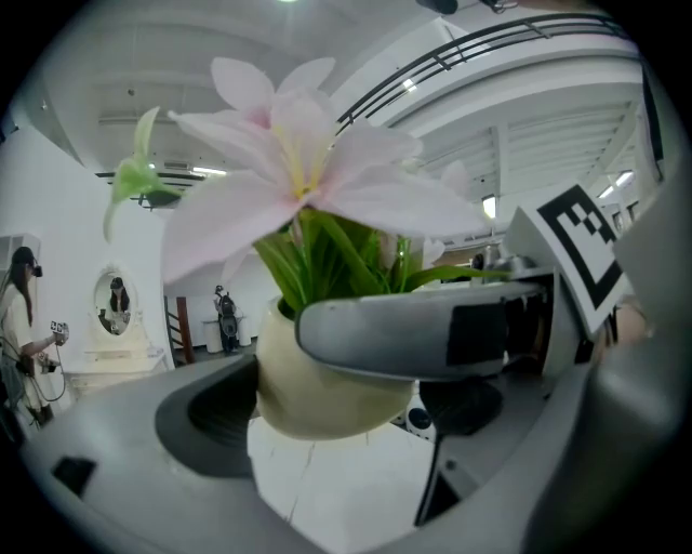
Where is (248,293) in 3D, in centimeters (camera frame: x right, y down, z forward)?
(-261.5, 46.5, 394.1)

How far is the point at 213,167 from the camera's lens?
13.693 feet

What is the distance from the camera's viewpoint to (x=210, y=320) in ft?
9.408

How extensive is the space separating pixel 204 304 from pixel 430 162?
505.7 cm

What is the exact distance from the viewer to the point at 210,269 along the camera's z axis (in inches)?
129.45

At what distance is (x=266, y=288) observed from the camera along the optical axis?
14.179ft

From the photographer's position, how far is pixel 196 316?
2.926m

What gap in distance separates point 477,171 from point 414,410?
290.4cm

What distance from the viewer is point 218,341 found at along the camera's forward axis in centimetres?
285.0

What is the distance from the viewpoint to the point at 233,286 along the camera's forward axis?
3.671 m

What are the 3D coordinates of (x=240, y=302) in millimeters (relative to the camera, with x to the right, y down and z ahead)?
(-2743, 677, 3766)

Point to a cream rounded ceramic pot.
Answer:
(313, 401)

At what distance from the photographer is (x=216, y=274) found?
3398mm
